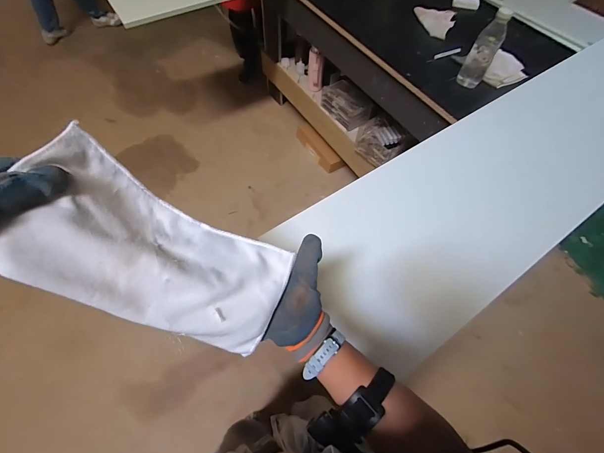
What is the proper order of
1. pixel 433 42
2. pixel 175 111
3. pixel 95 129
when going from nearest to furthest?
1. pixel 433 42
2. pixel 95 129
3. pixel 175 111

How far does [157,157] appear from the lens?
5.898 ft

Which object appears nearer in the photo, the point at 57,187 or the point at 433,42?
the point at 57,187

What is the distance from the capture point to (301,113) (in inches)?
71.02

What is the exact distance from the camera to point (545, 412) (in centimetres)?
145.5

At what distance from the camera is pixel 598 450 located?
1412 mm

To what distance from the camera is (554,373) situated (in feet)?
4.873

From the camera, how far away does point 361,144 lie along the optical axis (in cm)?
140.9

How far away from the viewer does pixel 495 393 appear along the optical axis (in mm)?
1469

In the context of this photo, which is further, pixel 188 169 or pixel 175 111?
pixel 175 111

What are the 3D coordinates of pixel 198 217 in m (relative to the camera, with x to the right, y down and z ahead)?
(-0.581, -0.050, 1.716)

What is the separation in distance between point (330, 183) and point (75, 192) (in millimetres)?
1507

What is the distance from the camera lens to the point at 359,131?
137.6cm

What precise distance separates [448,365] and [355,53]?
144.3cm

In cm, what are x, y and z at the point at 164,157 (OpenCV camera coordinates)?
(-80.9, -40.3, 179.4)

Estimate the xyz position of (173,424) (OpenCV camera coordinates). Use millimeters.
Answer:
(-529, 816, 1273)

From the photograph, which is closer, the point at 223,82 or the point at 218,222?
the point at 218,222

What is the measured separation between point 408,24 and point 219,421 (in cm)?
169.4

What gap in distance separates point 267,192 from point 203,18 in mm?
1501

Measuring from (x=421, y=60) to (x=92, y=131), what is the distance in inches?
72.72

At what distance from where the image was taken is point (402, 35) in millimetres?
1114

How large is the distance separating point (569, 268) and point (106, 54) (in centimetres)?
326.7

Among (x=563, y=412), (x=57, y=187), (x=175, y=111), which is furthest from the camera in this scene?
(x=175, y=111)
